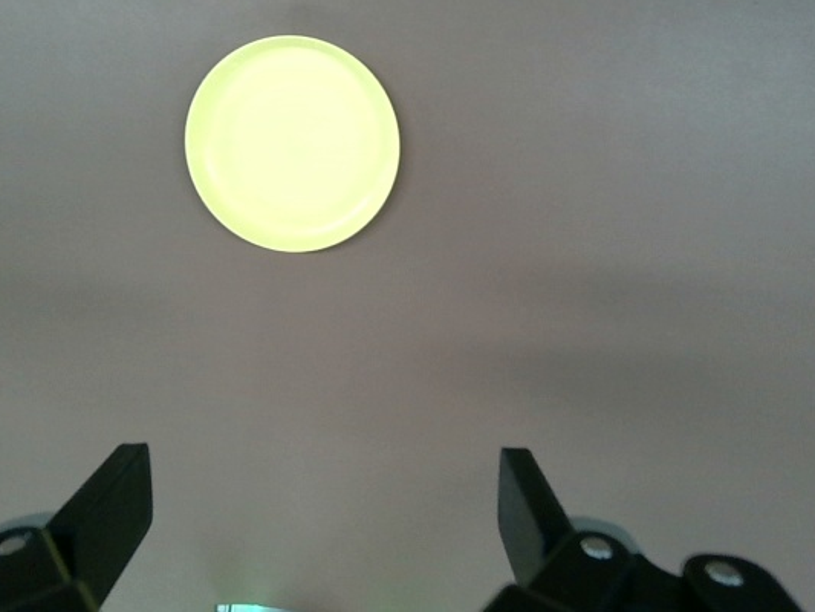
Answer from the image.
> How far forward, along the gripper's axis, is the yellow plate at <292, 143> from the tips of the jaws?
0.376 metres
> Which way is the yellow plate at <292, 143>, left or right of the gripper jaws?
left
